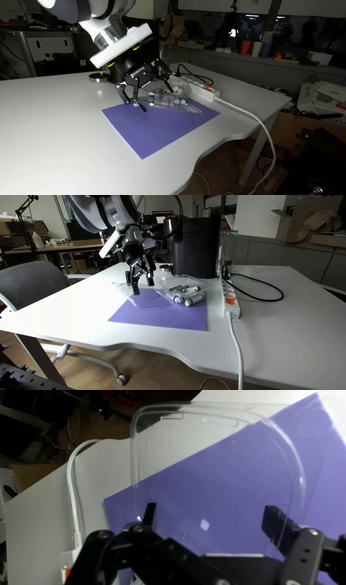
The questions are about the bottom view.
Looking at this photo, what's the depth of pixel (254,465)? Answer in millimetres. 220 millimetres
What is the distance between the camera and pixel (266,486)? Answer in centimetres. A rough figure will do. 21 centimetres
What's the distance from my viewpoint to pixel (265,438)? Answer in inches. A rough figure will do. 8 inches
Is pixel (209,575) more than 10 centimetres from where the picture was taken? No
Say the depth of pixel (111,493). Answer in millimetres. 347 millimetres
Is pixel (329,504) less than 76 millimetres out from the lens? No
